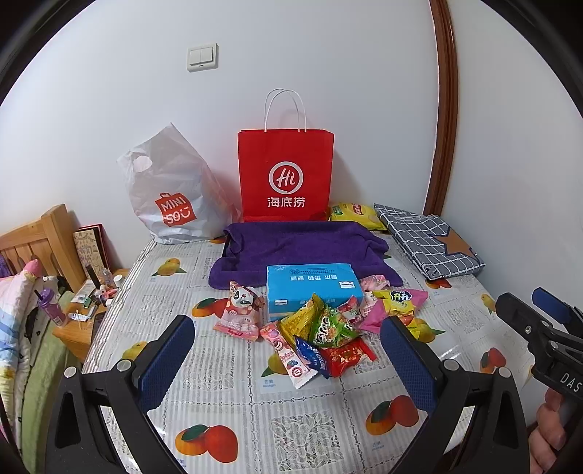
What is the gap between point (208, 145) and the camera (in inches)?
22.18

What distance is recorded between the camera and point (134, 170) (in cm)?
38.8

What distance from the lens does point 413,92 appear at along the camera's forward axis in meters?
0.51

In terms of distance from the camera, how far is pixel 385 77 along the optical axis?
1.597ft

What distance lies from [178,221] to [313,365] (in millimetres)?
452

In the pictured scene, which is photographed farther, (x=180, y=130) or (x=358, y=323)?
(x=180, y=130)

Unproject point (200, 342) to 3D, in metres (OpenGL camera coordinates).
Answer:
(-0.138, -0.141, -0.318)

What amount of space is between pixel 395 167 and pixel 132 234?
960 mm

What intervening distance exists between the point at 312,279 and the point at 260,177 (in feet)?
0.97

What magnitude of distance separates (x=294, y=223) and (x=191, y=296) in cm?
31.8

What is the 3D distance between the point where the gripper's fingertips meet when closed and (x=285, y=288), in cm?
21.6

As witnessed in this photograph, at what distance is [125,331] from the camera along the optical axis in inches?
12.25

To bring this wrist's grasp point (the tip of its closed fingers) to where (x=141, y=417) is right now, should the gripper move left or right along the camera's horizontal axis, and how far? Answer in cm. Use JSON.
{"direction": "left", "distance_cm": 4.1}

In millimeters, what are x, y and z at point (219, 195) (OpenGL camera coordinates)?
(-174, 146, -537)

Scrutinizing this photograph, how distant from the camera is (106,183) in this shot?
1.821 feet

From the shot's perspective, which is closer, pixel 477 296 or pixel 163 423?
pixel 163 423

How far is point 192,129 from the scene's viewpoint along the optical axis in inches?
20.84

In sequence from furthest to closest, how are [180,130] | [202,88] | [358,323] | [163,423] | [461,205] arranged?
[461,205]
[180,130]
[202,88]
[358,323]
[163,423]

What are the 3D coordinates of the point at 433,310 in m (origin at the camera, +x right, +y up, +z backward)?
(0.292, -0.115, -0.372)

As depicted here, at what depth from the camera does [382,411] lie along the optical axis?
0.22 m

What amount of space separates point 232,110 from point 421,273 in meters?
0.65

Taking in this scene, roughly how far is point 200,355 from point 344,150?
0.65m

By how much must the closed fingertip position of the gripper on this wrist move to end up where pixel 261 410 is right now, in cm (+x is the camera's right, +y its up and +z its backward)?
(-3.4, -16.5, -10.4)

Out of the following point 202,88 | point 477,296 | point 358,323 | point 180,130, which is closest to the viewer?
point 358,323

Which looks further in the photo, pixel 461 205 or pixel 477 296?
pixel 461 205

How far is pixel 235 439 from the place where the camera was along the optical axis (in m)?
0.20

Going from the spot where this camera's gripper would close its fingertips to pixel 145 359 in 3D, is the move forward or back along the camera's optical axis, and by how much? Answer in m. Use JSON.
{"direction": "back", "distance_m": 0.064}
